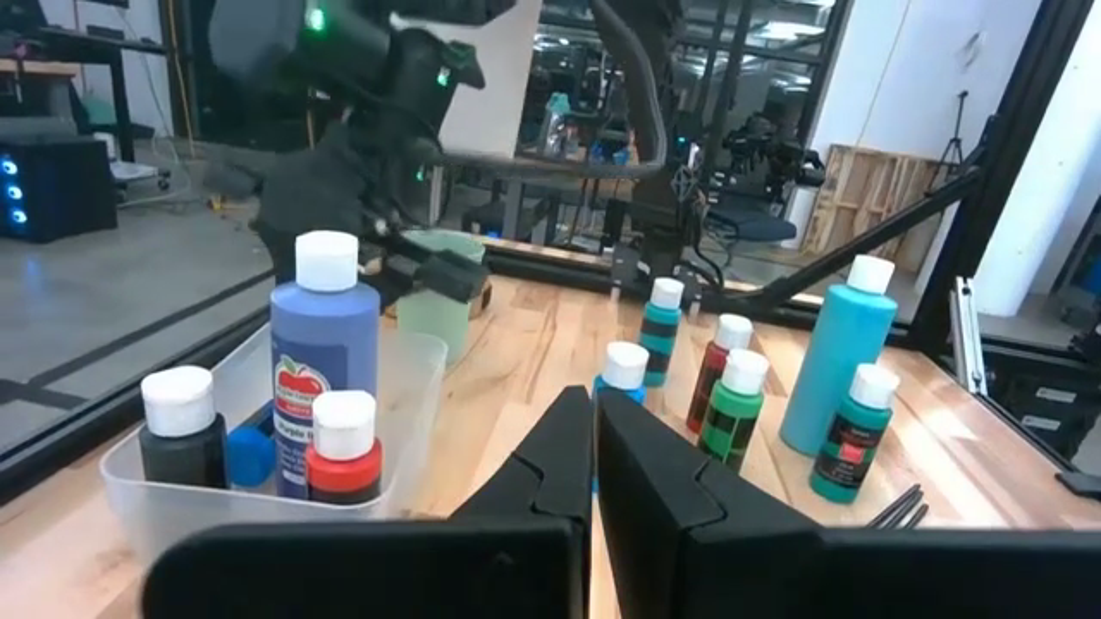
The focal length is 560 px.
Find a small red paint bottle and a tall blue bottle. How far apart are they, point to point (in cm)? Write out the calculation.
Small red paint bottle: pixel (346, 447), depth ≈ 24.4 cm
Tall blue bottle: pixel (322, 306), depth ≈ 25.3 cm
Offset across the image ≈ 6.4 cm
Depth offset = 25.3 - 24.4 = 0.9 cm
Straight-line distance = sqrt(offset across the image^2 + depth offset^2) = sqrt(6.4^2 + 0.9^2) = 6.5 cm
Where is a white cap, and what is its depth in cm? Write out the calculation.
Position in the image: (178, 389)
Edge pixels: (175, 369), (182, 435)
Apparent span = sqrt((182 - 175)^2 + (435 - 369)^2) = 66 px
True span ≈ 3.0 cm
Distance = focal length * true span / apparent span = 560 * 3.0 / 66 = 25.5 cm
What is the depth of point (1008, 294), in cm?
359.6
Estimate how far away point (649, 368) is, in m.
0.524
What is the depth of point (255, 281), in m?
2.927
